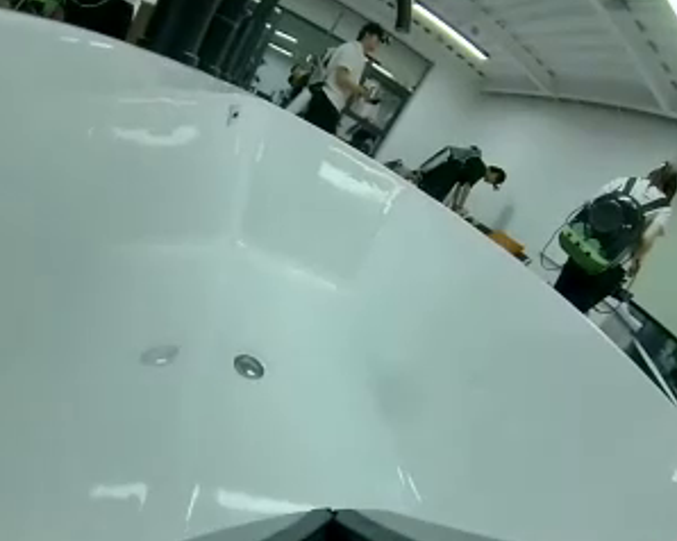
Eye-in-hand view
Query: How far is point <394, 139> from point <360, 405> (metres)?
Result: 5.585 meters
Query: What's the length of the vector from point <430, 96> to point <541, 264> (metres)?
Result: 3.773 meters
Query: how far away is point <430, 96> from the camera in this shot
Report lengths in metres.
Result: 5.498 meters
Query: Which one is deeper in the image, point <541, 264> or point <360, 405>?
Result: point <541, 264>
